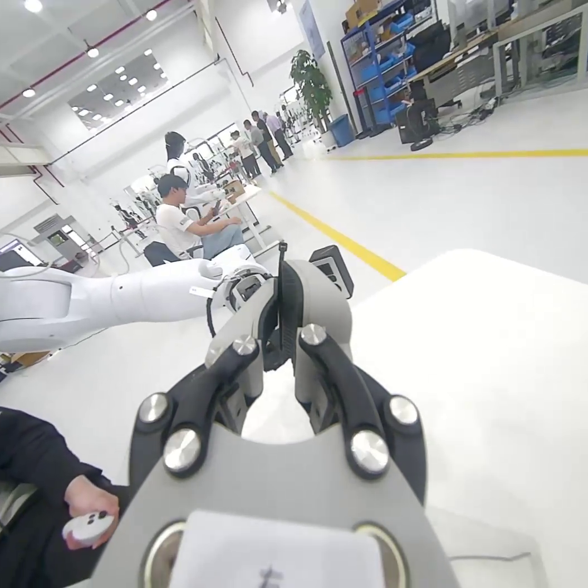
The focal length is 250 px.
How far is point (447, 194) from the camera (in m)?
2.086
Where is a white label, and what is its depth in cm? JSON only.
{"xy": [223, 550], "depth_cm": 4.4}
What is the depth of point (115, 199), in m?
6.001
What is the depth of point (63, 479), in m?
0.576
